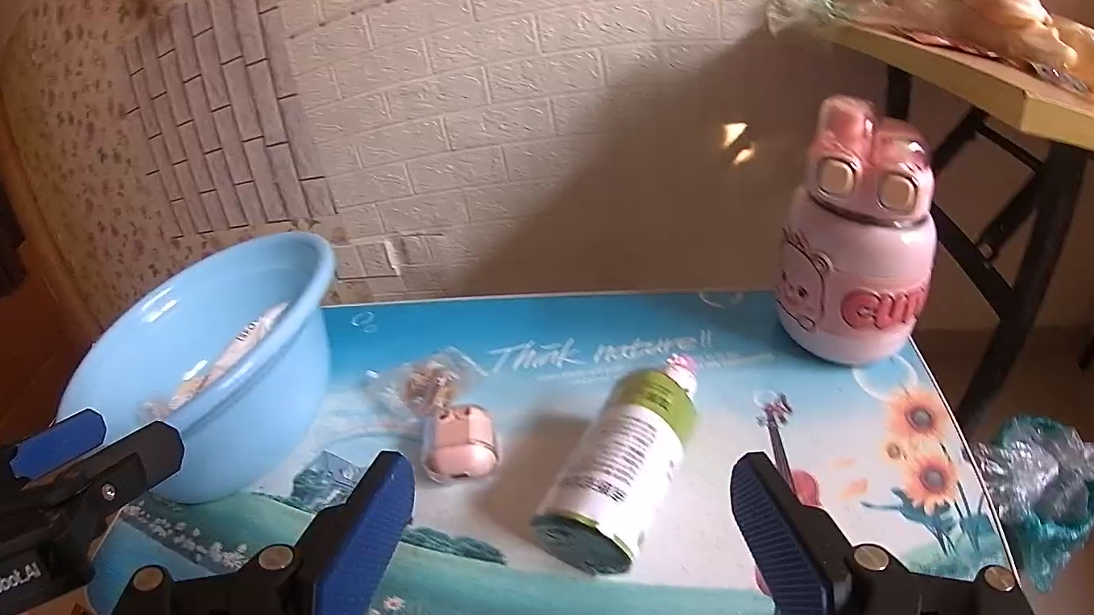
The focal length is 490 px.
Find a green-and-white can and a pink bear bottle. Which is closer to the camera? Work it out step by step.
Green-and-white can: at (599, 509), depth ≈ 18.4 cm
Pink bear bottle: at (859, 241), depth ≈ 24.1 cm
Compare the depths: 18.4 < 24.1
Answer: green-and-white can
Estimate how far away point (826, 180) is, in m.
0.234
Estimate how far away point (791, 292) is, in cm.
29.3
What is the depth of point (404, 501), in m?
0.108
